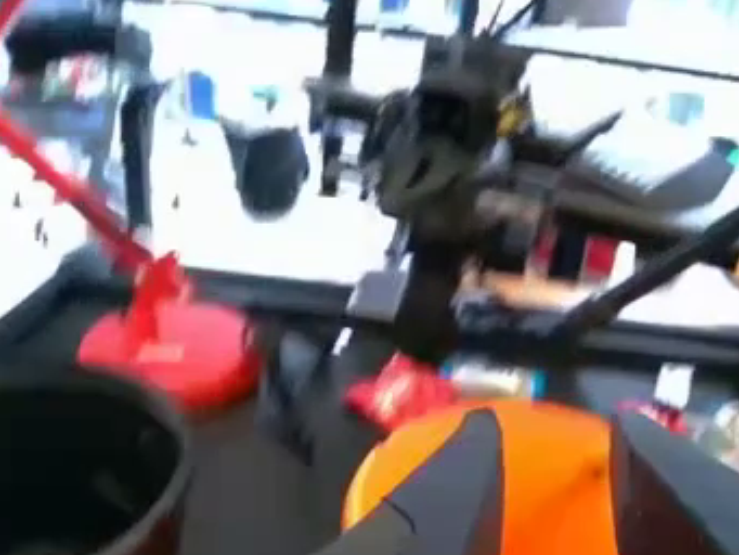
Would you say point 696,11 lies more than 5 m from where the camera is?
No.

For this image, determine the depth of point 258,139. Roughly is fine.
318 cm.

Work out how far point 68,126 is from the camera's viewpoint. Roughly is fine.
292 cm.

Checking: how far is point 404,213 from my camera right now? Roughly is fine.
51 cm.

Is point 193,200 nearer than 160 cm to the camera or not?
No.

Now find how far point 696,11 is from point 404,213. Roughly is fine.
319 cm.

